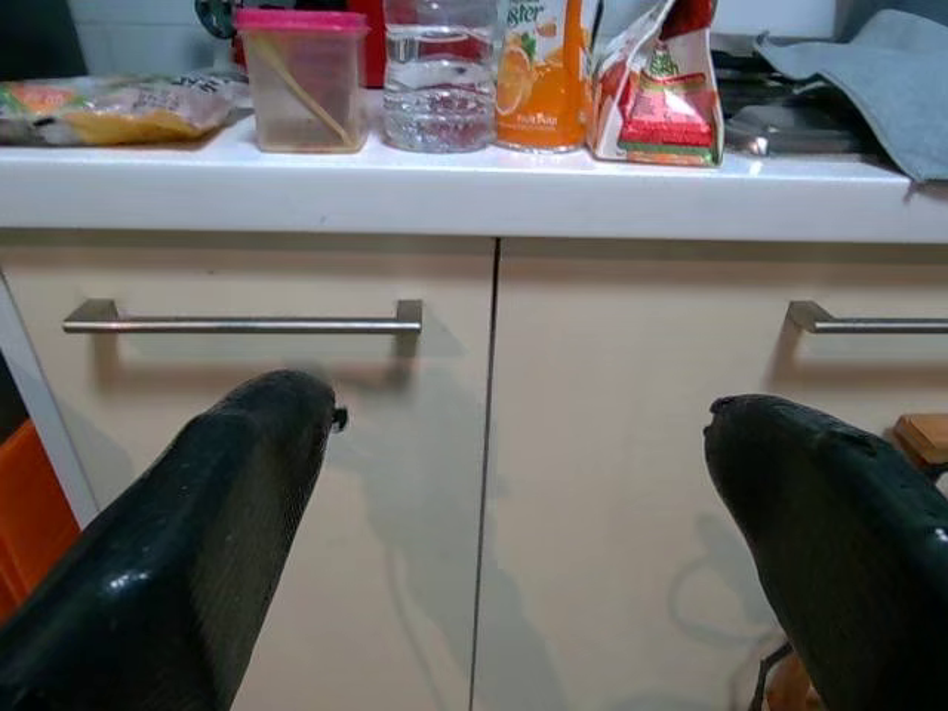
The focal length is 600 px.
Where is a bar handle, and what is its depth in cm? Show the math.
Position in the image: (243, 325)
Opposite edges: (65, 318), (421, 318)
Size in the image = 421 − 65 = 356 px
Real size ≈ 19.7 cm
Distance = focal length × real size ÷ size in the image = 600 × 19.7 ÷ 356 = 33.2 cm
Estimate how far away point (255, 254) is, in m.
0.332
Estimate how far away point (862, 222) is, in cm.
31.9
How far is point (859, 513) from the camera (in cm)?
6.7
